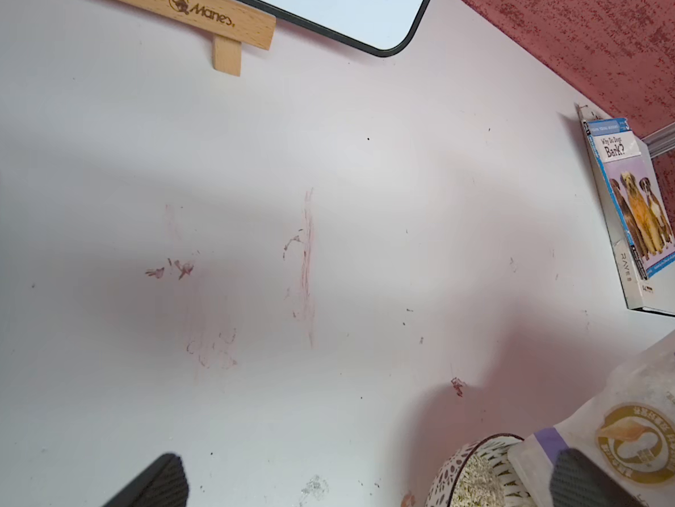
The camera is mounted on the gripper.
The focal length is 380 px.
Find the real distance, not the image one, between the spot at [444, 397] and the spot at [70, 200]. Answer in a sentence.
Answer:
I get 282 millimeters.
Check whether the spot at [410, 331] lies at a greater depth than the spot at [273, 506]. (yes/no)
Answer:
Yes.
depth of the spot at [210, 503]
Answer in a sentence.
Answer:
It's about 212 millimeters away.
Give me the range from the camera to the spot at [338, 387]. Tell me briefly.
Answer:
Somewhere near 265 millimeters.
